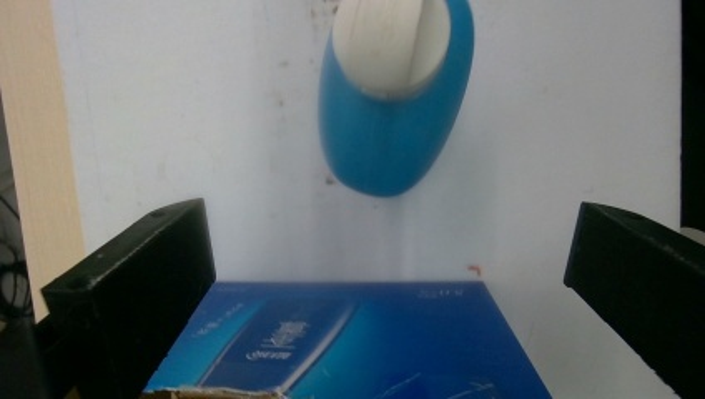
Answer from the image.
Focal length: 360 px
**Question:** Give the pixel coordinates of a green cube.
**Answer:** Can't see any green cube.

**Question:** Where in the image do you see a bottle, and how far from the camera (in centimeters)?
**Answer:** [396, 107], 11.0 cm

